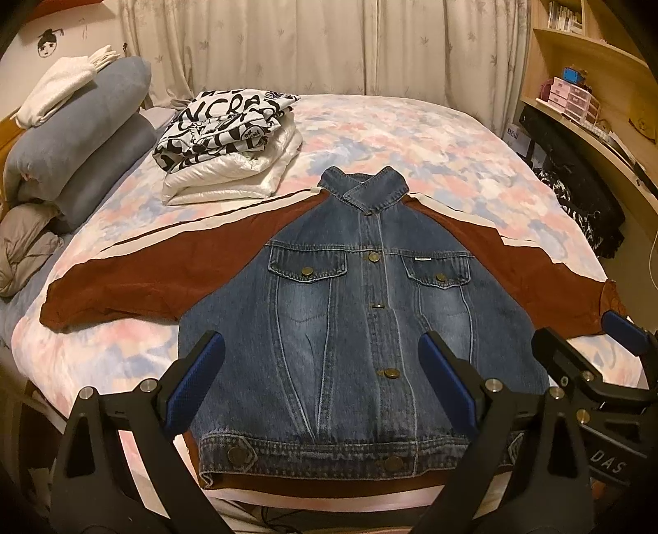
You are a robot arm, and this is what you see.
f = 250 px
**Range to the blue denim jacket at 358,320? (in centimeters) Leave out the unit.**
35.7

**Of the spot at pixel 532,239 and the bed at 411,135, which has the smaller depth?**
spot at pixel 532,239

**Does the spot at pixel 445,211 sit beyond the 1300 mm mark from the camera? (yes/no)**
no

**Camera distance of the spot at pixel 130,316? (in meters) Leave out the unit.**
0.348

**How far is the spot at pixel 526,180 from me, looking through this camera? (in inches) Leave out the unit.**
29.1

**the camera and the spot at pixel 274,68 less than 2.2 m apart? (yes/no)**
yes

